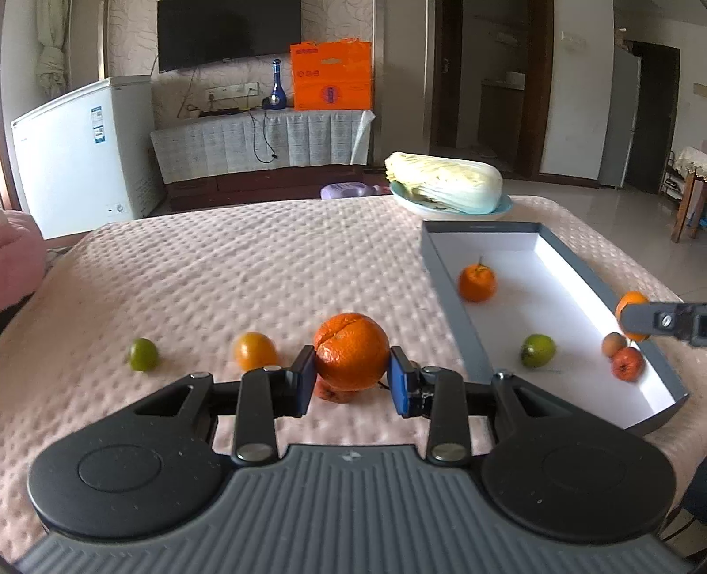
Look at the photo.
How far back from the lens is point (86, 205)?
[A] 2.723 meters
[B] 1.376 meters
B
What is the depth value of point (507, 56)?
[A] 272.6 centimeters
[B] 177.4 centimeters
A
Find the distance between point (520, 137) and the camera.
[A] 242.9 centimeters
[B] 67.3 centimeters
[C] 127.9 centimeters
A
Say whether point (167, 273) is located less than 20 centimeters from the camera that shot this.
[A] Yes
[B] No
B
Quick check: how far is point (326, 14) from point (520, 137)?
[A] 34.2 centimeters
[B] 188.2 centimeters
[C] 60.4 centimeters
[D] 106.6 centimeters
B
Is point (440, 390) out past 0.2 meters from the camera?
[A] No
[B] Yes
A
